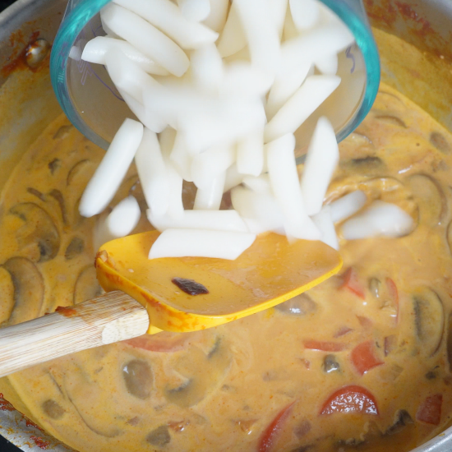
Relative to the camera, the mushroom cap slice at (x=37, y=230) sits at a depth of 38.3 centimetres.
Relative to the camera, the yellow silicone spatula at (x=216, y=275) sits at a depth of 33.9 centimetres.
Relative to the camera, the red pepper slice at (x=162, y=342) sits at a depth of 36.0 centimetres.
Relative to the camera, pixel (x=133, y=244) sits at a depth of 34.7 centimetres.
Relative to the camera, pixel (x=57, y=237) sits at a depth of 38.1 centimetres.
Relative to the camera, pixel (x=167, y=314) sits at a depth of 30.7 centimetres.
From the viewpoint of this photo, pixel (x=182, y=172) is 35.0 centimetres away.
